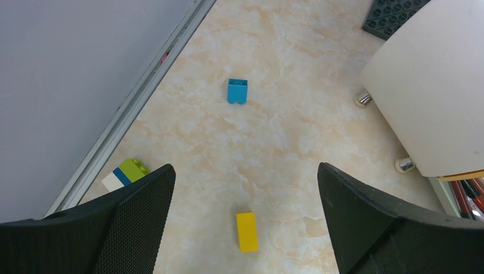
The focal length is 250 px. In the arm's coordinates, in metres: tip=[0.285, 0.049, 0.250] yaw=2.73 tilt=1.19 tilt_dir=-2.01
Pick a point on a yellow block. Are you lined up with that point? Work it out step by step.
Yellow block: at (246, 218)
Spot straight below the gripper: (234, 198)
Offset right in the picture ~ 0.016 m
Offset up in the picture ~ -0.028 m
Picture right, in the arm's axes = (cos(yaw), sin(yaw)) = (cos(2.73), sin(2.73)) = (-0.916, 0.400)
Picture up, in the arm's axes = (-sin(yaw), cos(yaw)) = (-0.400, -0.916)
Move = offset right * picture right + offset up * picture up = 0.016 * (-0.916, 0.400) + (-0.028) * (-0.400, -0.916) = (-0.003, 0.032) m
New position = tip + move = (0.285, 0.049) + (-0.003, 0.032) = (0.282, 0.081) m
Length of the move = sqrt((-0.003)**2 + 0.032**2) = 0.032 m
Lined up (within 0.02 m)? 0.032 >= 0.02, so no
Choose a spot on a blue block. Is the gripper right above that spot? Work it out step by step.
Blue block: at (237, 88)
Spot straight below the gripper: (234, 198)
Offset right in the picture ~ 0.002 m
Offset up in the picture ~ 0.166 m
Picture right, in the arm's axes = (cos(yaw), sin(yaw)) = (cos(2.73), sin(2.73)) = (-0.916, 0.400)
Picture up, in the arm's axes = (-sin(yaw), cos(yaw)) = (-0.400, -0.916)
Move = offset right * picture right + offset up * picture up = 0.002 * (-0.916, 0.400) + 0.166 * (-0.400, -0.916) = (-0.068, -0.151) m
New position = tip + move = (0.285, 0.049) + (-0.068, -0.151) = (0.217, -0.102) m
Length of the move = sqrt((-0.068)**2 + (-0.151)**2) = 0.166 m
Lined up (within 0.02 m)? 0.166 >= 0.02, so no
